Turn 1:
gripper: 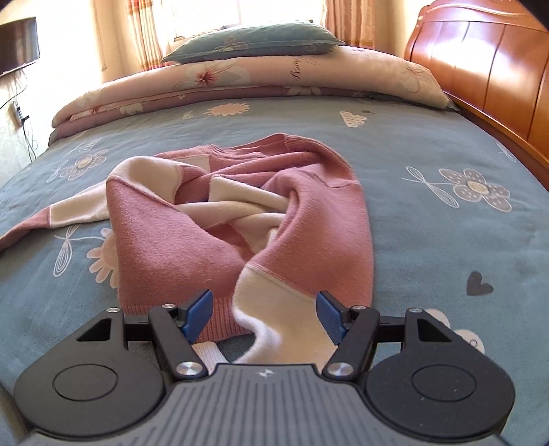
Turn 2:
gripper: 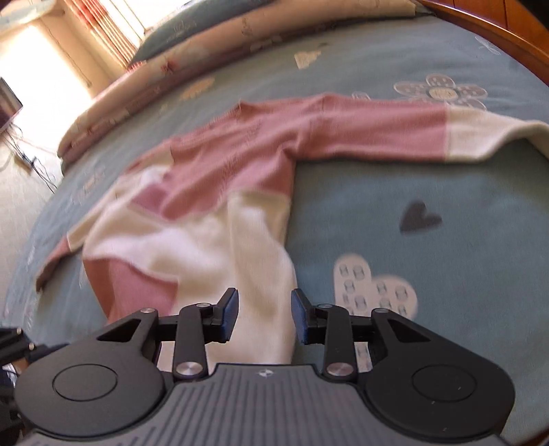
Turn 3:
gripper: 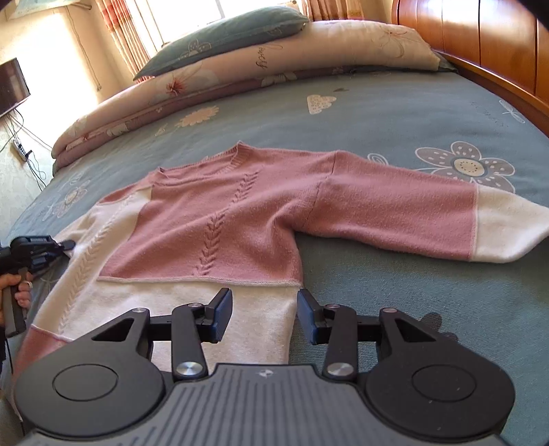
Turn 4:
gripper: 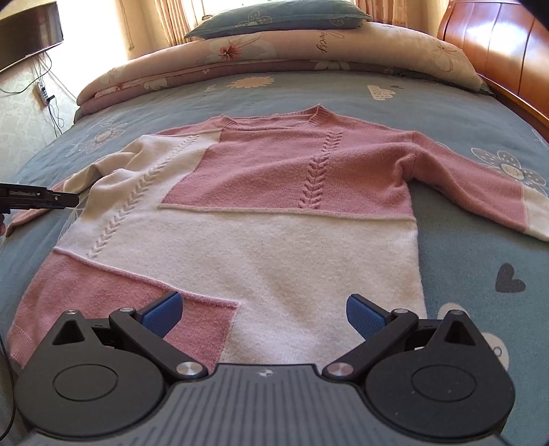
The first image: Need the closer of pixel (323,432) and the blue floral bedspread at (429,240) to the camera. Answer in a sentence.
Pixel (323,432) is closer to the camera.
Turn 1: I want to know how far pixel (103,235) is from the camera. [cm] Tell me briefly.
Estimated at 33 centimetres.
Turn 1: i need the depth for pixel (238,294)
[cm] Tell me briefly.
Looks like 20 centimetres.
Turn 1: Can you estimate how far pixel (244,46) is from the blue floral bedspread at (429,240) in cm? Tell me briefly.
Close to 92 centimetres.
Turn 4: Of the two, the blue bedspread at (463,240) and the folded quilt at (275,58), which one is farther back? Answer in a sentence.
The folded quilt, it's more distant.
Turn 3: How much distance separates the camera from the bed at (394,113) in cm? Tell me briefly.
Somewhere near 41 centimetres.
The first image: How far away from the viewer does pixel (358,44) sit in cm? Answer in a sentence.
Pixel (358,44) sits about 167 centimetres away.
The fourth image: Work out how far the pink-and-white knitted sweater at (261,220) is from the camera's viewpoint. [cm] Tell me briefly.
24 centimetres or so.
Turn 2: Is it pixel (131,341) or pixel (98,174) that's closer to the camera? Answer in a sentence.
It's pixel (131,341).
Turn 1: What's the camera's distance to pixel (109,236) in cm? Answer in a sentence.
Pixel (109,236) sits about 33 centimetres away.
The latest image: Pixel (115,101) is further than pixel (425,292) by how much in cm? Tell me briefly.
Around 79 centimetres deeper.
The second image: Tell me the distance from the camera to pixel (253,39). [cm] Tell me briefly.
Roughly 69 centimetres from the viewpoint.
